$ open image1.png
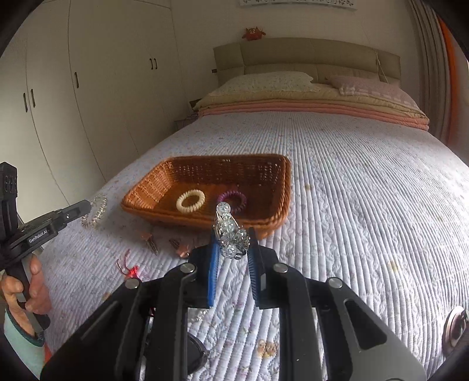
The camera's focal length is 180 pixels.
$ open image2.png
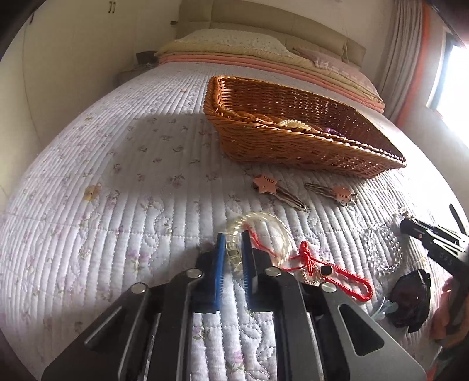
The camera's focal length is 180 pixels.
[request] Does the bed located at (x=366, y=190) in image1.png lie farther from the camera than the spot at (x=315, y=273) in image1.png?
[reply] yes
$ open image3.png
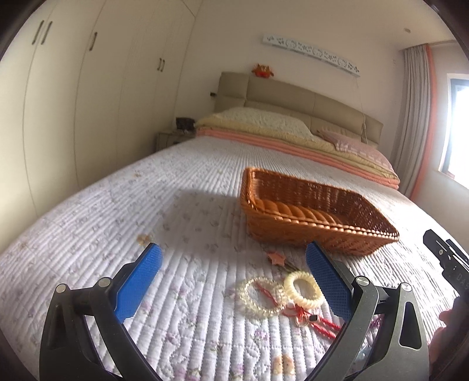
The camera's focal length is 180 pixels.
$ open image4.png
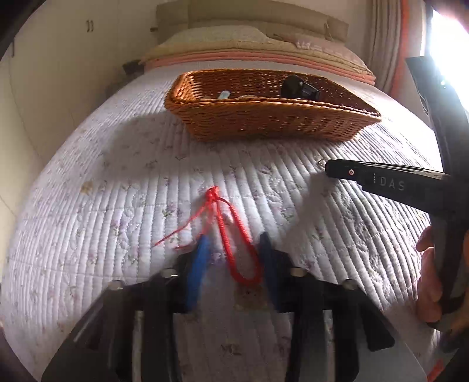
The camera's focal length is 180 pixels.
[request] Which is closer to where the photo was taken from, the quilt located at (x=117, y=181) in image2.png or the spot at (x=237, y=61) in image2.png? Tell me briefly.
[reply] The nearer one is the quilt located at (x=117, y=181) in image2.png.
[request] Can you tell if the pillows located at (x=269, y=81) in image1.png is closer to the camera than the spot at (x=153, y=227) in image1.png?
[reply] no
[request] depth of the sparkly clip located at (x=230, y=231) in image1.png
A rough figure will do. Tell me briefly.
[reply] About 12 cm from the camera.
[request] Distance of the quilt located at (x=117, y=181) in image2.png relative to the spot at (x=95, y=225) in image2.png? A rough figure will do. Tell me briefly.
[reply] It's about 5 cm.
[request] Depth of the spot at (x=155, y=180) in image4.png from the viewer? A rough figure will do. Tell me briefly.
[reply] 17 cm.
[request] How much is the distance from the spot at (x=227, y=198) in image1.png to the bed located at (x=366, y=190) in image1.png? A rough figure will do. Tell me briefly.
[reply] About 29 cm.
